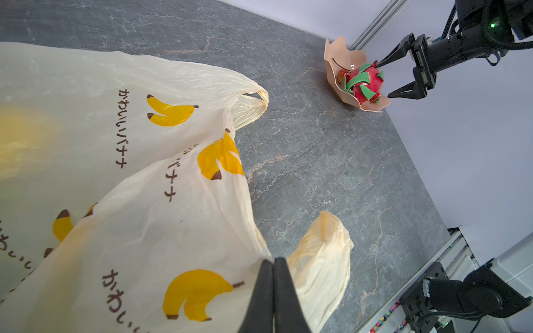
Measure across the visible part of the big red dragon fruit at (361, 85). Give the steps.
Physical size ≈ 11.1 cm
Opposite edges: (344, 90), (383, 79)
Size in pixels = √((383 - 344)² + (90 - 79)²) = 41 px
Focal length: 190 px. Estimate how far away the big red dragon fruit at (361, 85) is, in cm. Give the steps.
Distance = focal length · physical size / size in pixels = 190 · 11.1 / 41 = 51.4 cm
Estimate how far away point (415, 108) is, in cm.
63.8
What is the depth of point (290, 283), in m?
0.076
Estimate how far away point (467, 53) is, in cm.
36.7
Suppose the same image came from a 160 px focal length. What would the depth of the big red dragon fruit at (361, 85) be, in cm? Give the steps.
Distance = focal length · physical size / size in pixels = 160 · 11.1 / 41 = 43.3 cm
